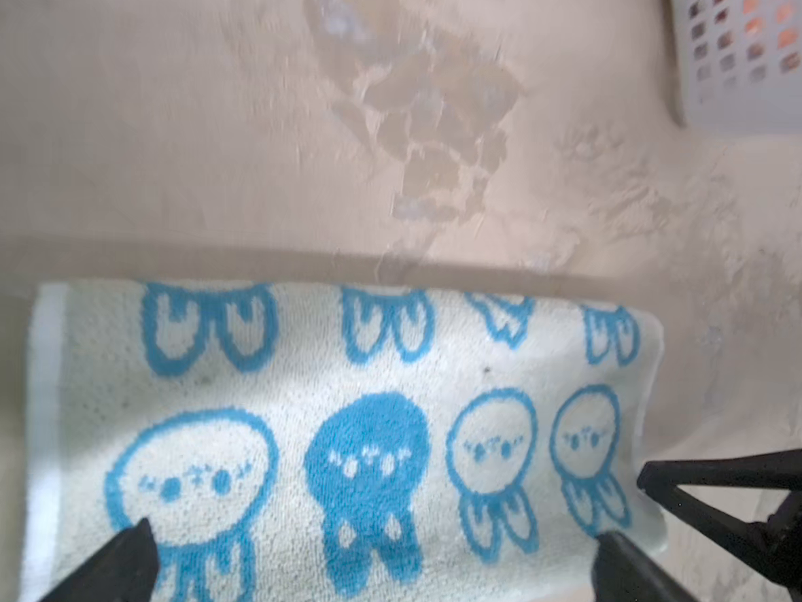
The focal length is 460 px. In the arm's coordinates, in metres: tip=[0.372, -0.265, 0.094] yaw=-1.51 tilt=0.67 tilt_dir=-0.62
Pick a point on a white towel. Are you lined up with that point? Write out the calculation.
White towel: at (344, 455)
Spot straight below the gripper: (279, 465)
Offset right in the picture ≈ 0.024 m
Offset up in the picture ≈ 0.000 m
Picture right, in the arm's axes = (cos(yaw), sin(yaw)) = (cos(-1.51), sin(-1.51)) = (0.061, -0.998)
Picture up, in the arm's axes = (-sin(yaw), cos(yaw)) = (0.998, 0.061)
Move = offset right × picture right + offset up × picture up = 0.024 × (0.061, -0.998) + 0.000 × (0.998, 0.061) = (0.001, -0.024) m
New position = tip + move = (0.372, -0.265) + (0.001, -0.024) = (0.373, -0.289) m
Length of the move = √(0.001² + (-0.024)²) = 0.024 m
Lined up (within 0.02 m)? 0.024 ≥ 0.02, so no
